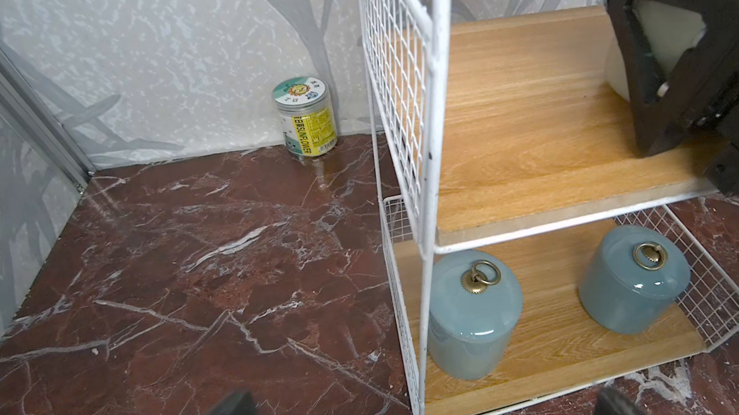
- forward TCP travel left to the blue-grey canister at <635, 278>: 18.5 centimeters
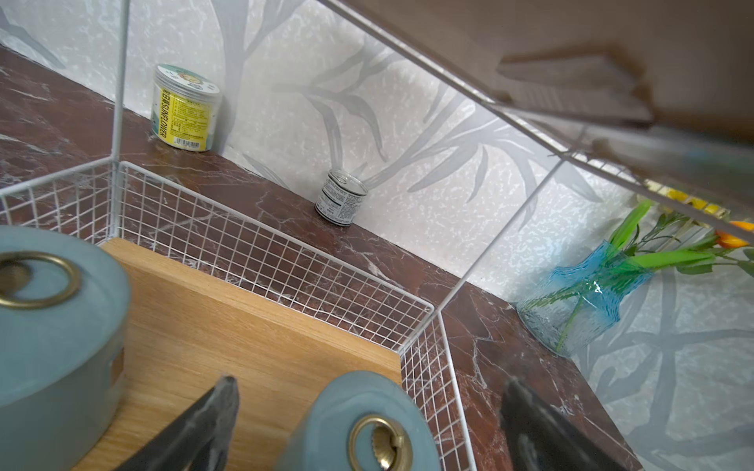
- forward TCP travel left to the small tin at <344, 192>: 34.9 centimeters
